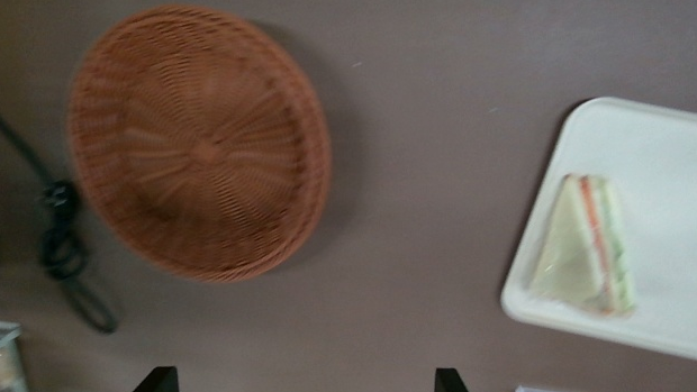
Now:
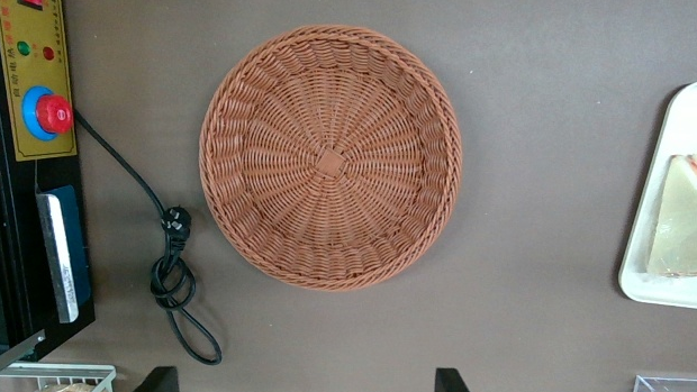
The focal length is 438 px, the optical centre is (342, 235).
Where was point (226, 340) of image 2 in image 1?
[119, 312]
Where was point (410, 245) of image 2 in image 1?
[279, 244]
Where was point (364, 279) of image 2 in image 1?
[233, 273]
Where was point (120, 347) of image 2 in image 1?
[20, 309]
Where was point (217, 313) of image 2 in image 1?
[109, 287]
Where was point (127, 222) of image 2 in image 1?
[15, 191]
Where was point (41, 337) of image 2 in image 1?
out of view
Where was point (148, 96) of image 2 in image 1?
[24, 62]
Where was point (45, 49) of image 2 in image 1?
out of view
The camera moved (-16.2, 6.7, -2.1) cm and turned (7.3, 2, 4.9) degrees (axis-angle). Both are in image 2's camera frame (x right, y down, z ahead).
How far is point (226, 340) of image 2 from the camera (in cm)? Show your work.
Match in image 1: (119, 312)
Lens distortion: small
Corrected for the turn = (119, 312) rotated by (-7.3, -2, -4.9) degrees = (102, 394)
Shift in x = 102 − 226 = -124 px
Pixels from centre = 102 − 342 = -240 px
Depth = (focal length × move right − pixels from centre × move ahead) / shift = (438 × (-16.2) − (-240) × (-2.1)) / (-124) = (-7095.6 − 504) / (-124) = -7599.6 / (-124) = 61.3 cm
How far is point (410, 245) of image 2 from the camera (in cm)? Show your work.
Match in image 1: (279, 244)
Lens distortion: small
Corrected for the turn = (279, 244) rotated by (-7.3, -2, -4.9) degrees = (266, 307)
Shift in x = 266 − 410 = -144 px
Pixels from centre = 266 − 342 = -76 px
Depth = (focal length × move right − pixels from centre × move ahead) / shift = (438 × (-16.2) − (-76) × (-2.1)) / (-144) = (-7095.6 − 159.6) / (-144) = -7255.2 / (-144) = 50.4 cm
